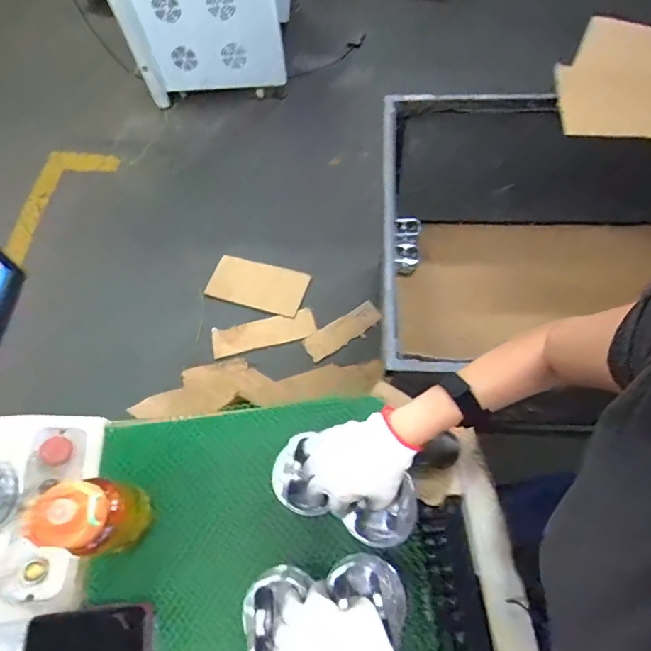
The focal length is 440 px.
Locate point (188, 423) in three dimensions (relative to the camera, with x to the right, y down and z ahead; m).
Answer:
(-0.213, 0.151, 0.676)

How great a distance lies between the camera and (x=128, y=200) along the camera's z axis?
84.43 inches

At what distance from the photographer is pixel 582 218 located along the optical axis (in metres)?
1.622

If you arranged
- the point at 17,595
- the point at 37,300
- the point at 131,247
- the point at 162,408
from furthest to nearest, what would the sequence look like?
the point at 131,247 > the point at 37,300 > the point at 162,408 > the point at 17,595

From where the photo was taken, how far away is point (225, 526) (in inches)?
24.59

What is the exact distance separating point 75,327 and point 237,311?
0.979 m

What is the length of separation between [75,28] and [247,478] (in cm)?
225.1

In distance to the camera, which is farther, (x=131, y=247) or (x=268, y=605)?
(x=131, y=247)

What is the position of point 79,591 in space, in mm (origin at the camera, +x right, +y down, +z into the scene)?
(-330, 356, 584)

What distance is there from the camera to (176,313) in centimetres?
238.5

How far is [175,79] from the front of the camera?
210.5cm

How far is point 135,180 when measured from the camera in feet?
6.956

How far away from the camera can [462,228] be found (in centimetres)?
158.4

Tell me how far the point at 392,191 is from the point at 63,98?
1.985 meters

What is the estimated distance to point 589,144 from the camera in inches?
46.13

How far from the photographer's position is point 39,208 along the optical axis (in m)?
1.967

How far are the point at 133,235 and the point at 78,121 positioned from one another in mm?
637

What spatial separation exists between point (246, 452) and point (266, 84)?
6.902ft

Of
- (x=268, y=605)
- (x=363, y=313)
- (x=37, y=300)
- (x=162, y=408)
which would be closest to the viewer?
(x=268, y=605)

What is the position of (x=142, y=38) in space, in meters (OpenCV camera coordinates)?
(-0.810, -1.272, 1.937)

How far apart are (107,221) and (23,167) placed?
610 millimetres

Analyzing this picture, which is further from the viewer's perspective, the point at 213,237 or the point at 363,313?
the point at 213,237

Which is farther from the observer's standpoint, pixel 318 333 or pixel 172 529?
pixel 318 333
